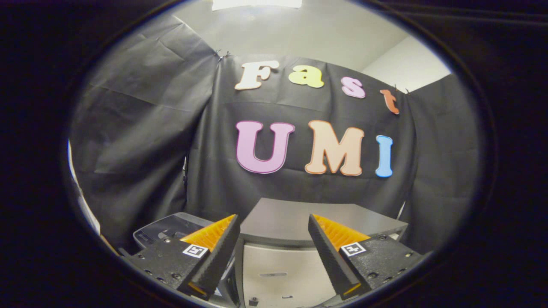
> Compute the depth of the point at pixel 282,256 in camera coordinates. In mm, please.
174 millimeters
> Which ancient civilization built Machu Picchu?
The Inca civilization built Machu Picchu in the 15th century.
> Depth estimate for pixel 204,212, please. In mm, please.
673 millimeters
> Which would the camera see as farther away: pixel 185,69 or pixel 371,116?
pixel 371,116
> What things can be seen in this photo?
Colourful letters on black cloth, a grey boxy object, a clear container and two gripper fingers with orange parts are in view.
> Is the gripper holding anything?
No, it looks empty
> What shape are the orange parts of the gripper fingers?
Roughly triangular, with pointed tips
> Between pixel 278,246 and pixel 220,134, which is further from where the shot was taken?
pixel 220,134
